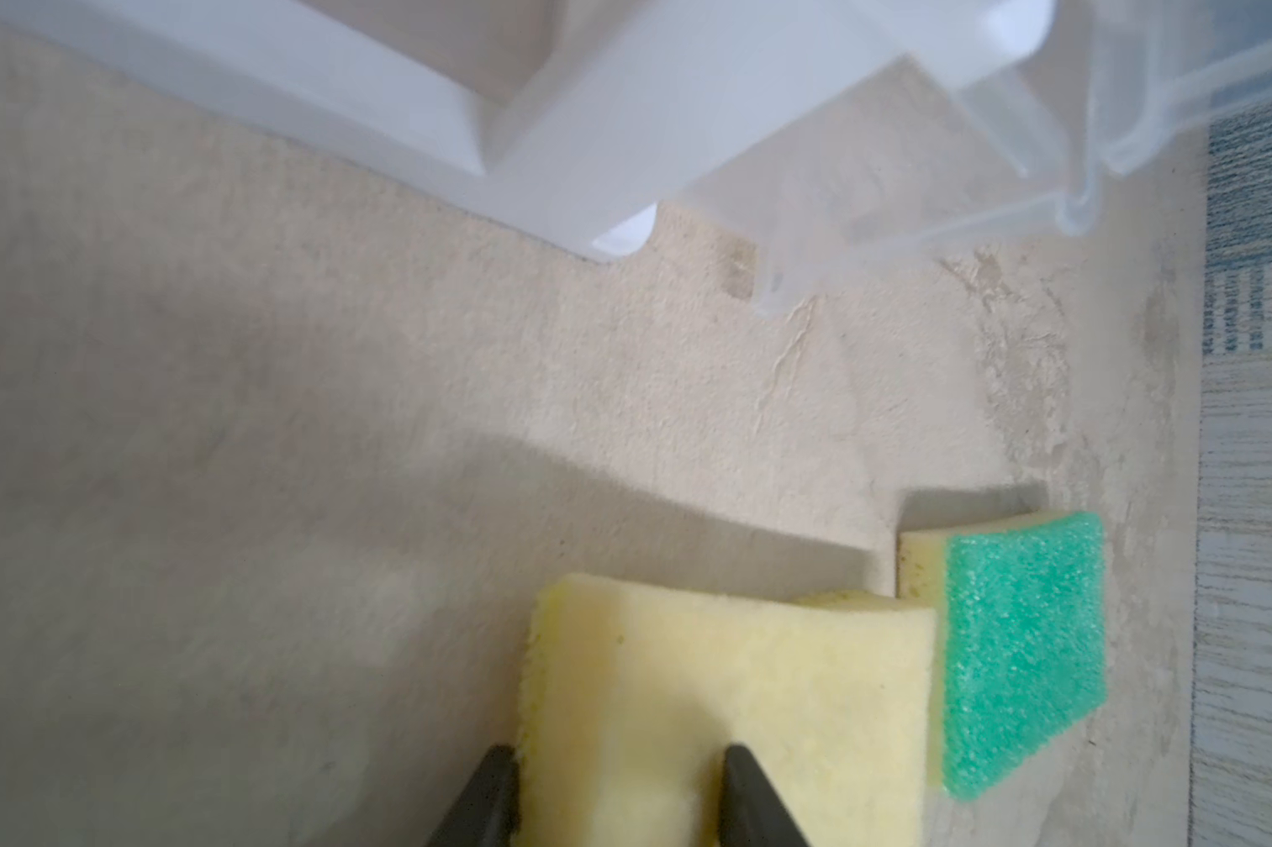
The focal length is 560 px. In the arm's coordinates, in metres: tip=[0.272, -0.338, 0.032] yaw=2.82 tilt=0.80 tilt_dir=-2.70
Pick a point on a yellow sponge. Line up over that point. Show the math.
Yellow sponge: at (660, 673)
Where the gripper would land: (626, 776)
Error right in the image ≈ -0.003 m
Error up in the image ≈ 0.020 m
Image right, in the arm's axes = (cos(yaw), sin(yaw)) = (cos(2.82), sin(2.82)) = (-0.949, 0.316)
Image up, in the arm's axes = (-sin(yaw), cos(yaw)) = (-0.316, -0.949)
Move = error right × image right + error up × image up = -0.003 × (-0.949, 0.316) + 0.020 × (-0.316, -0.949) = (-0.003, -0.020) m
New position = tip + move = (0.272, -0.338) + (-0.003, -0.020) = (0.269, -0.358) m
Length of the move = √((-0.003)² + (-0.020)²) = 0.02022 m
Already lined up (within 0.02 m)? 0.02022 ≥ 0.02, so no
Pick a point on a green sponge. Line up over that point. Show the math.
Green sponge: at (1013, 579)
Where the gripper would land: (626, 776)
Error right in the image ≈ 0.148 m
Error up in the image ≈ 0.018 m
Image right, in the arm's axes = (cos(yaw), sin(yaw)) = (cos(2.82), sin(2.82)) = (-0.949, 0.316)
Image up, in the arm's axes = (-sin(yaw), cos(yaw)) = (-0.316, -0.949)
Move = error right × image right + error up × image up = 0.148 × (-0.949, 0.316) + 0.018 × (-0.316, -0.949) = (-0.146, 0.030) m
New position = tip + move = (0.272, -0.338) + (-0.146, 0.030) = (0.126, -0.308) m
Length of the move = √((-0.146)² + 0.030²) = 0.149 m
Already lined up (within 0.02 m)? 0.149 ≥ 0.02, so no
